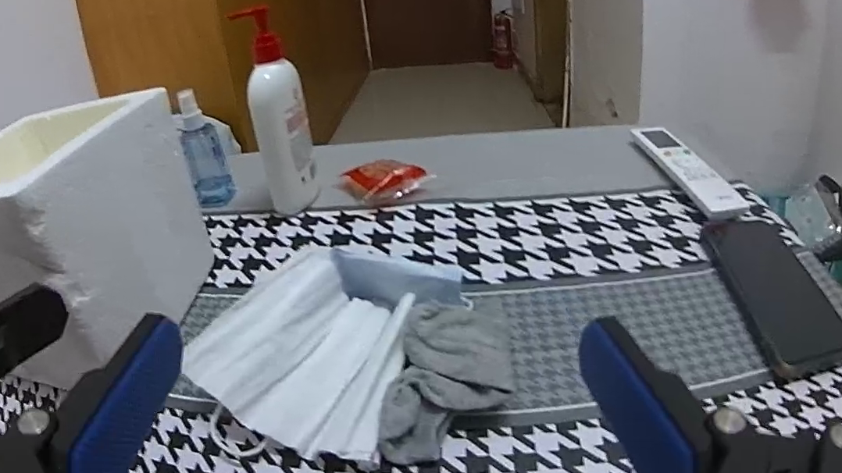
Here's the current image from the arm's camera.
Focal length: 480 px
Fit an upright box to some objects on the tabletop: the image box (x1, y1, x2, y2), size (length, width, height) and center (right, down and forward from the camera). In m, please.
1. gray cloth: [379, 304, 515, 464]; [0.082, 0.063, 0.036]; [0.018, 0.083, 0.249] m

